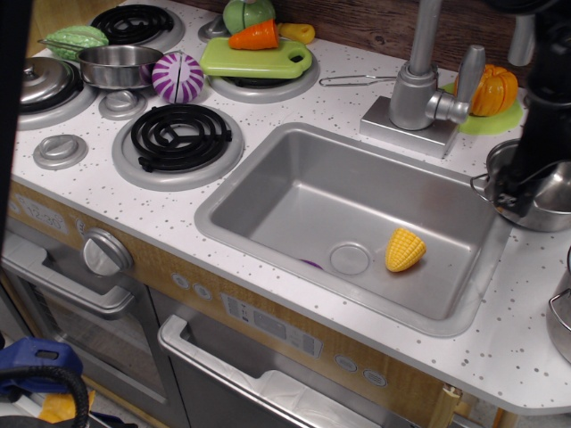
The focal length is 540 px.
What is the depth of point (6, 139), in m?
0.134
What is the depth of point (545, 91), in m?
0.352
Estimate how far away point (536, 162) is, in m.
0.379
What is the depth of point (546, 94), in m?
0.353
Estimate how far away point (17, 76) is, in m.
0.127
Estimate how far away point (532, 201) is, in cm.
39.8
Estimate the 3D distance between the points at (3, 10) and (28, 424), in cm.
22.2
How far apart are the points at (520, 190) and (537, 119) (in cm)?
5.2
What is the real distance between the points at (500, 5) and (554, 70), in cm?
11.1
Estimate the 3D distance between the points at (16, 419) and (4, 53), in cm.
21.5
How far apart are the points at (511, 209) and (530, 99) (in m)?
0.104
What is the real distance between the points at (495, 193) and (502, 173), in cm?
2.0
